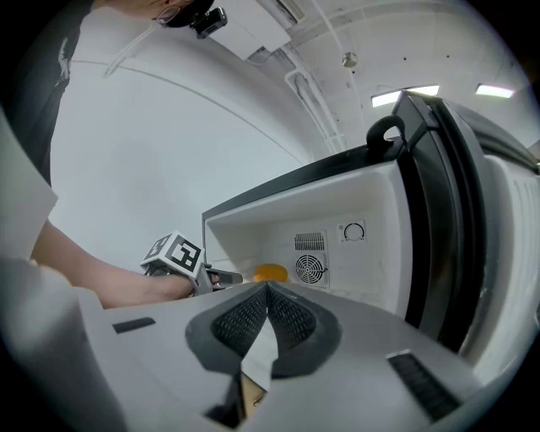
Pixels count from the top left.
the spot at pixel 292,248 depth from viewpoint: 362 millimeters
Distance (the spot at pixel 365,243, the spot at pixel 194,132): 884 millimeters
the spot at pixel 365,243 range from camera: 233 millimeters
